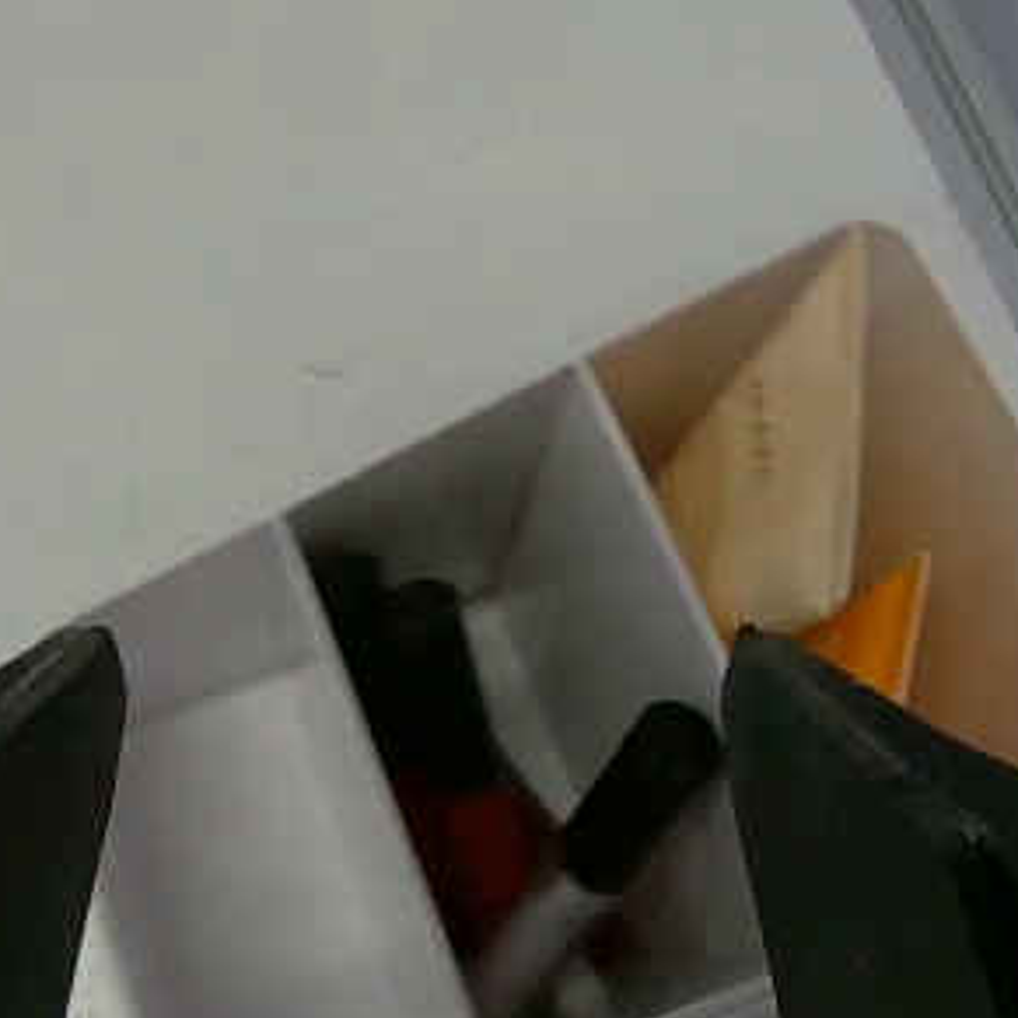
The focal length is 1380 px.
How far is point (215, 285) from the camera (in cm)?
33.8
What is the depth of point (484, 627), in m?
0.30
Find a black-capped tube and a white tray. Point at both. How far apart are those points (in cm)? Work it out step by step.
Black-capped tube: at (610, 841), depth ≈ 20.1 cm
White tray: at (225, 963), depth ≈ 27.6 cm
Offset in the image plane ≈ 8.0 cm
Depth offset = 27.6 - 20.1 = 7.5 cm
Total distance = √(offset in the image plane² + depth offset²) = √(8.0² + 7.5²) = 11.0 cm
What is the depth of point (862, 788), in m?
0.10
